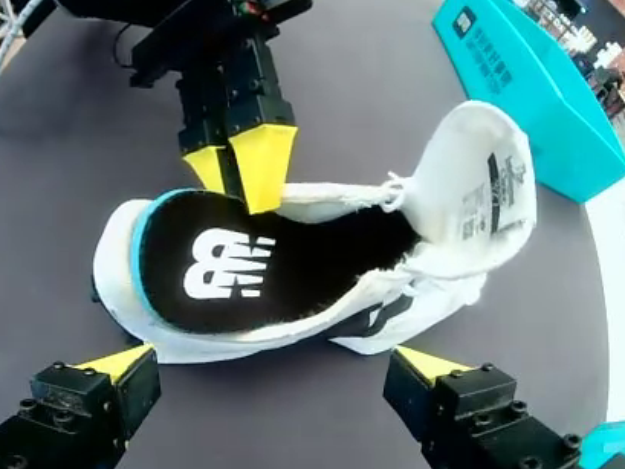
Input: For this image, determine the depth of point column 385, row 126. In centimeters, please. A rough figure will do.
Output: 33 cm.
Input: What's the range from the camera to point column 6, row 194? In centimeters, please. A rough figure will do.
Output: 18 cm.
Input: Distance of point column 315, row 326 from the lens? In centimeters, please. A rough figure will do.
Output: 13 cm.
